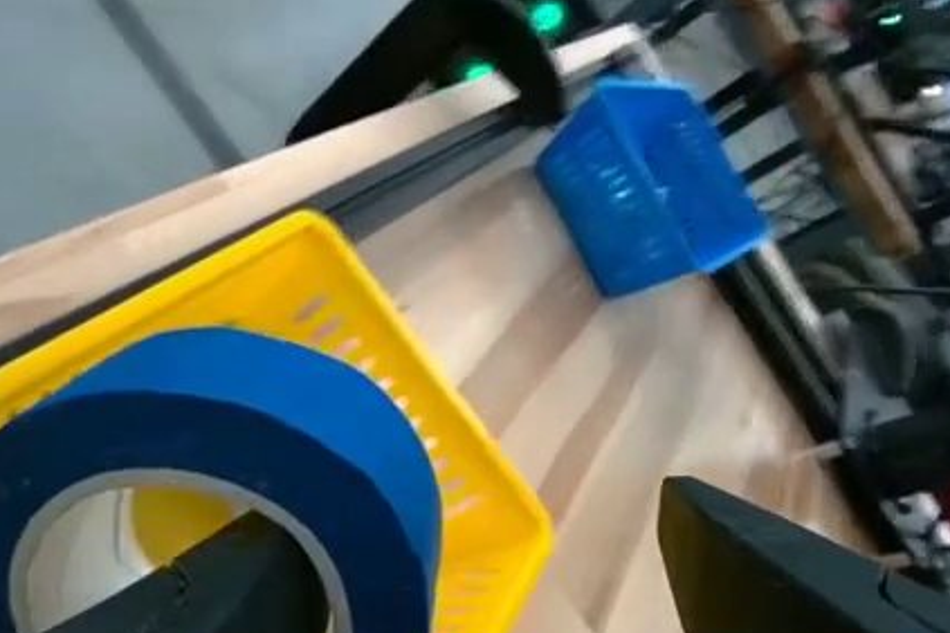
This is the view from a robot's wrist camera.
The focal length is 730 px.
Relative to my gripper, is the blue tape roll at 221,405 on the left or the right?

Left.

